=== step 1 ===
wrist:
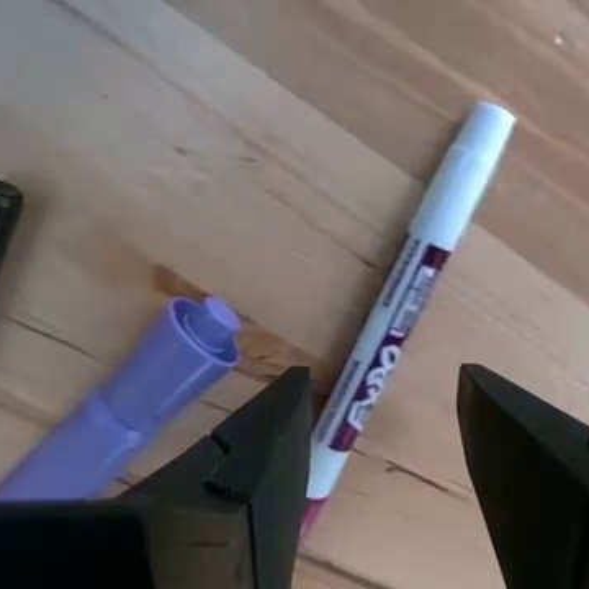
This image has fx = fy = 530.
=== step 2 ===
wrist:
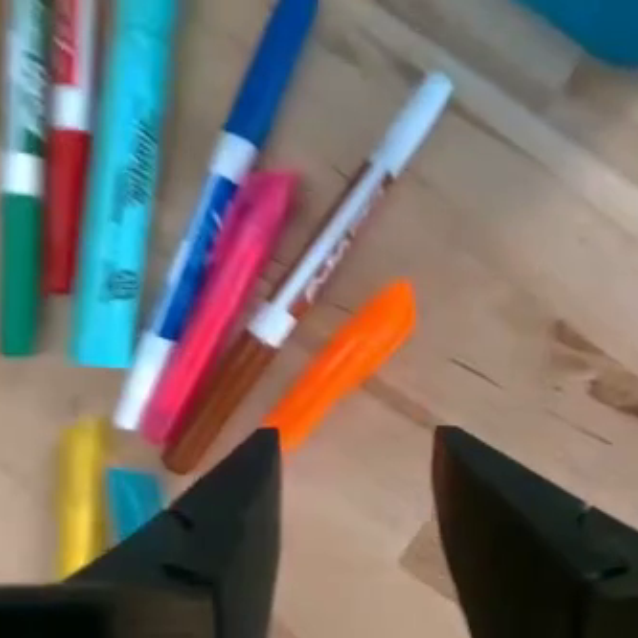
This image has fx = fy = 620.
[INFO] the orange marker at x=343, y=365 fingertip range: 6.9 cm.
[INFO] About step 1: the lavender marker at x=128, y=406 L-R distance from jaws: Left 5.0 cm.
